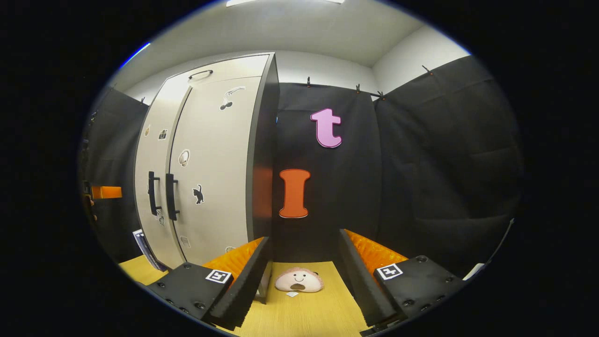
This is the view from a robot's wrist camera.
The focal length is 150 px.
**Question:** Report the depth value at the spot at 274,179. (in millimeters)
**Answer:** 817

**Question:** Report the depth value at the spot at 391,216. (in millimeters)
**Answer:** 765

**Question:** Report the depth value at the spot at 246,207. (in millimeters)
**Answer:** 343

